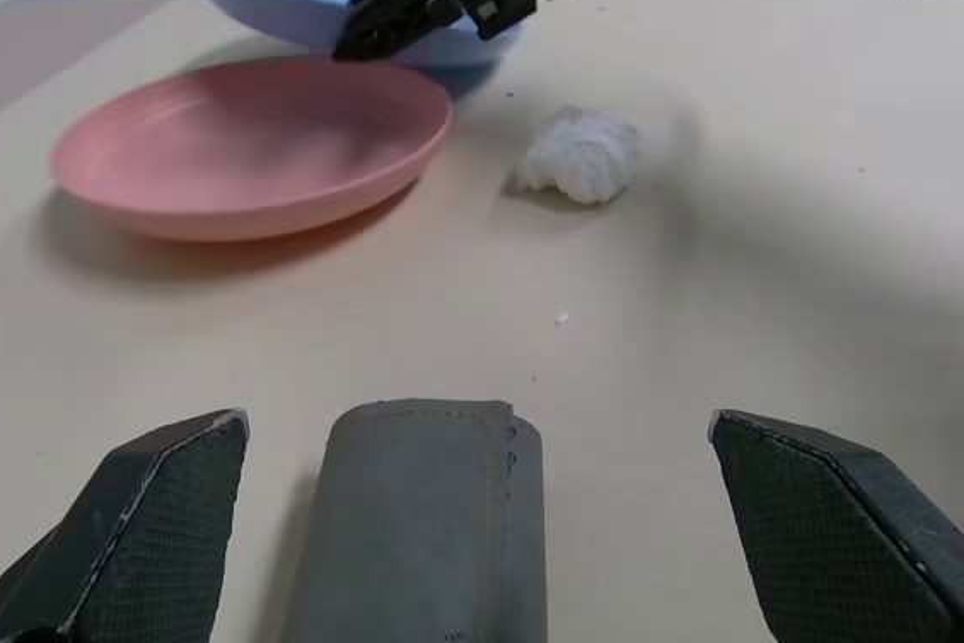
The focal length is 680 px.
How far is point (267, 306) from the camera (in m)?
0.281
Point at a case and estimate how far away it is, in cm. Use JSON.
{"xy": [427, 594], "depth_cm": 15.7}
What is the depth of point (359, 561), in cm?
16.7
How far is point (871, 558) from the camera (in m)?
0.067
